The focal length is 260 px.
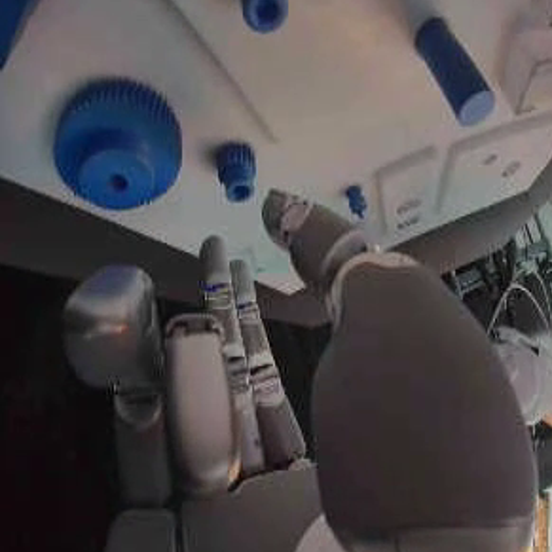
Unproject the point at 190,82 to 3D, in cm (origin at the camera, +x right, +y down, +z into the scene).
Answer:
(-3.8, -6.8, 9.9)

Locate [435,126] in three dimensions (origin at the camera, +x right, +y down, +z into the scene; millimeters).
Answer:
(105, -87, 144)

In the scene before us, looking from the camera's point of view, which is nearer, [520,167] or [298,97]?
[298,97]

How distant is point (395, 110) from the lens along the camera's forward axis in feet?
0.423

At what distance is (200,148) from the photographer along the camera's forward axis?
13.3cm

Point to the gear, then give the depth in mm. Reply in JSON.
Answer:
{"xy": [114, 143], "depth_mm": 93}

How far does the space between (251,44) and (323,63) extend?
3.2cm

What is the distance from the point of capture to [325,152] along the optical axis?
15.7cm

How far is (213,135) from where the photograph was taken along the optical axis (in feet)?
0.419

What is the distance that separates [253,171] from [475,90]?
0.361 ft

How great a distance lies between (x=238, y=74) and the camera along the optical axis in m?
0.102

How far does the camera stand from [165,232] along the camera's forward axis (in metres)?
0.181

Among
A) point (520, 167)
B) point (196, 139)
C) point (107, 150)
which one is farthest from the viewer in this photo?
point (520, 167)

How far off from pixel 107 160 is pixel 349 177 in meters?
0.156

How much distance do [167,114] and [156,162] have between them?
18mm

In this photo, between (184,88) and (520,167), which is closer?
(184,88)

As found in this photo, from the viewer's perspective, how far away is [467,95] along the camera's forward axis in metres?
0.068

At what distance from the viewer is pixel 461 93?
70mm
